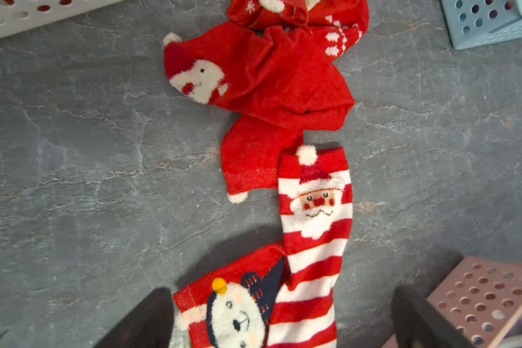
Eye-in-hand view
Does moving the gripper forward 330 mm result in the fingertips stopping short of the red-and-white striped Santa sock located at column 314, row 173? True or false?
false
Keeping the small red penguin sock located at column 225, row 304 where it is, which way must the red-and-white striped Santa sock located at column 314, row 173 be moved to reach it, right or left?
left
